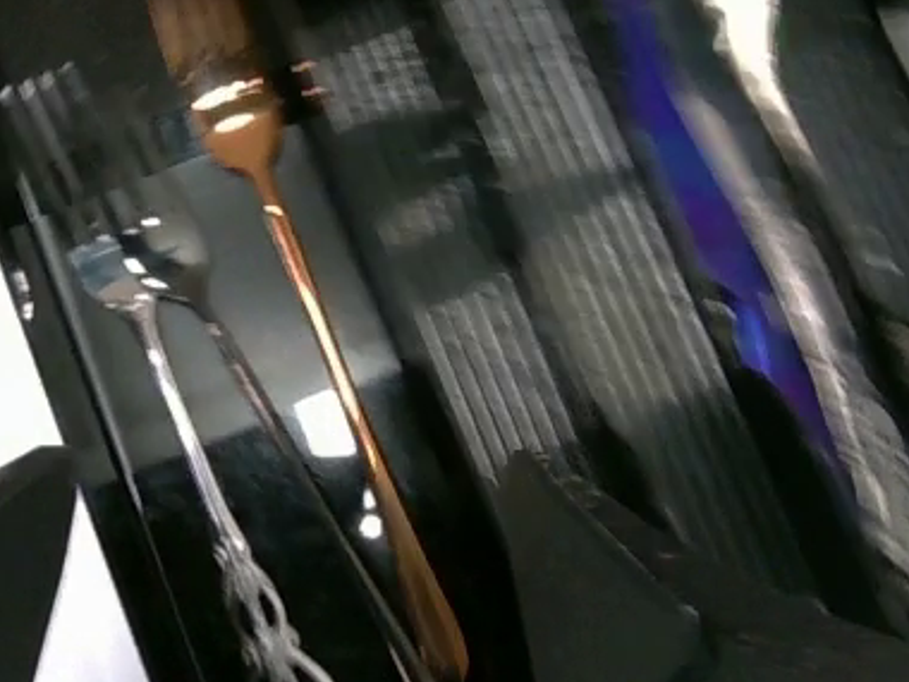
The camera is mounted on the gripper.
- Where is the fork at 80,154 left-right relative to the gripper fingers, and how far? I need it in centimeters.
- Roughly 6.6 cm left.
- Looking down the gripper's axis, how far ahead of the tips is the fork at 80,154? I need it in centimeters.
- Still 13.8 cm.
